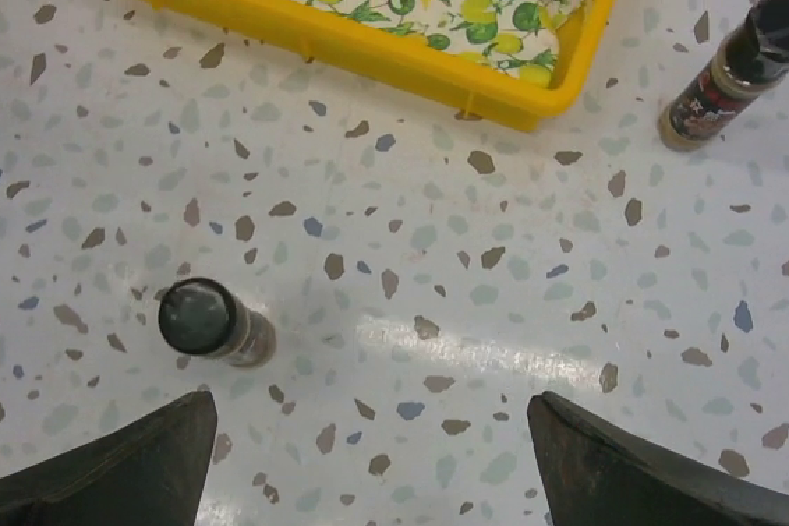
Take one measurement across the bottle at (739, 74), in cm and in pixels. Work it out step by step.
Physical span ≈ 3.6 cm
Edges: (718, 49), (758, 96)
Apparent span = √((758 − 718)² + (96 − 49)²) = 62 px
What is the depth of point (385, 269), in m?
0.39
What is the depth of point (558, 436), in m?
0.13
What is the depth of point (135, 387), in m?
0.38
